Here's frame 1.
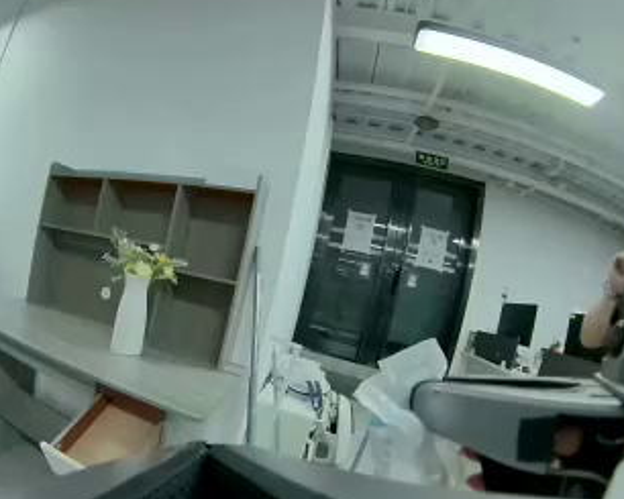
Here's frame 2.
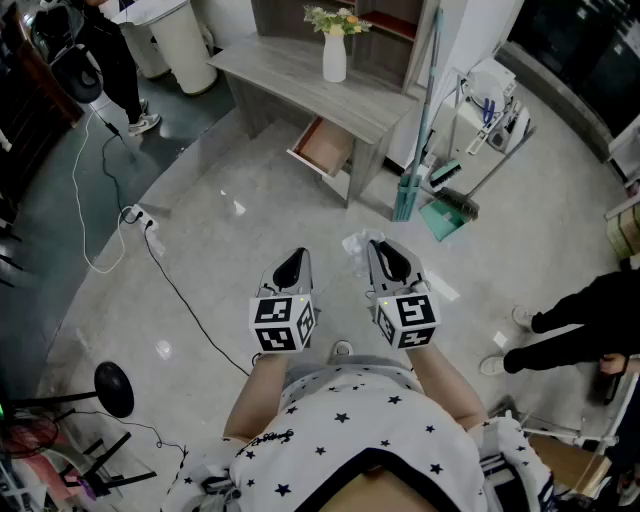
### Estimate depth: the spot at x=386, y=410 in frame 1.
165 millimetres or so.

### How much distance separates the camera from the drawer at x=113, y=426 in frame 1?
I'd say 551 millimetres.

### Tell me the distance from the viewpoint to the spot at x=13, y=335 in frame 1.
Approximately 537 millimetres.

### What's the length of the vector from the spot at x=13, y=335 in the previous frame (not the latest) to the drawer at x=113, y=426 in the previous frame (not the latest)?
Close to 392 millimetres.

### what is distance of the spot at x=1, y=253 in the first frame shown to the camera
It's 1012 millimetres away.

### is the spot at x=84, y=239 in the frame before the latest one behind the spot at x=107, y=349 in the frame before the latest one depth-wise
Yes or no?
yes

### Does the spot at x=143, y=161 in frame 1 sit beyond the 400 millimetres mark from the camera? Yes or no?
yes

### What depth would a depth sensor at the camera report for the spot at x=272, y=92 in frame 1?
Its depth is about 1078 millimetres.

